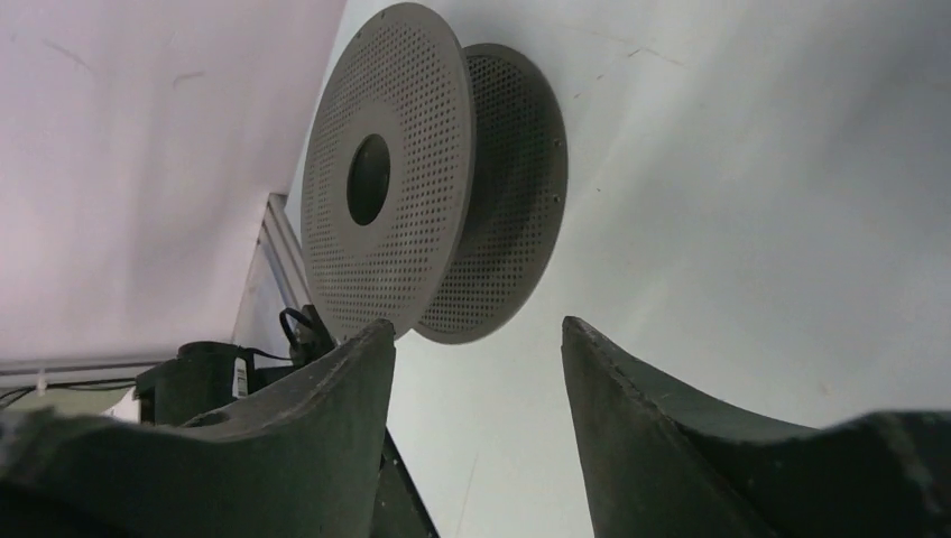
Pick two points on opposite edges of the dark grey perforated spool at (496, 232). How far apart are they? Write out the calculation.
True size ≈ 16.7 cm
Opposite edges: (477, 338), (527, 60)
Apparent size = √((527 − 477)² + (338 − 60)²) = 282 px
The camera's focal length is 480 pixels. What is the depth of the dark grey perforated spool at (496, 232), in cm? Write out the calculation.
Depth = focal length × true size ÷ apparent size = 480 × 16.7 ÷ 282 = 28.4 cm
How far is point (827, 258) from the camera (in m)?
0.16
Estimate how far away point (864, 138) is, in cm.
15.8
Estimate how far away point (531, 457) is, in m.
0.26
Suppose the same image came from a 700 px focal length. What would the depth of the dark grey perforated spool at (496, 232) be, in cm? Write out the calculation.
Depth = focal length × true size ÷ apparent size = 700 × 16.7 ÷ 282 = 41.5 cm
